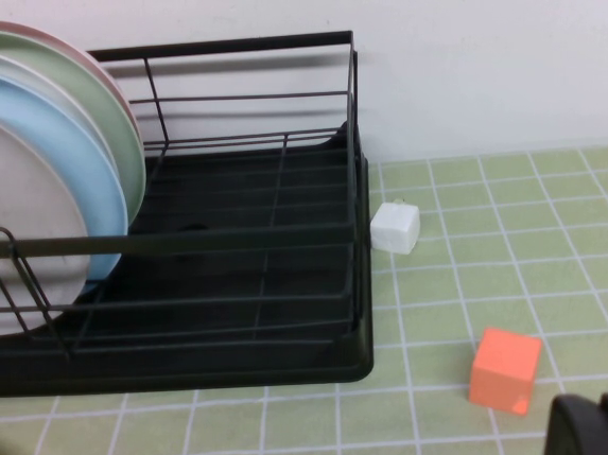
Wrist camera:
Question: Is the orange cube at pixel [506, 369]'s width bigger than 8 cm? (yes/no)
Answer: no

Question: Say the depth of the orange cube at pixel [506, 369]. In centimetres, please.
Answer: 40.9 cm

